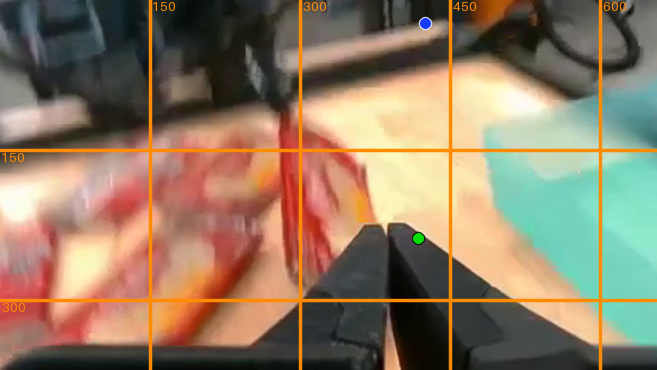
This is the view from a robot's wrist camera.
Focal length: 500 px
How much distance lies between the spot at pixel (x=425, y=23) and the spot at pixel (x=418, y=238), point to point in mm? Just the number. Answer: 3018
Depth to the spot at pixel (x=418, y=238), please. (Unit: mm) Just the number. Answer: 95
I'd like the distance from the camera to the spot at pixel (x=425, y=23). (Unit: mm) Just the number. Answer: 2896
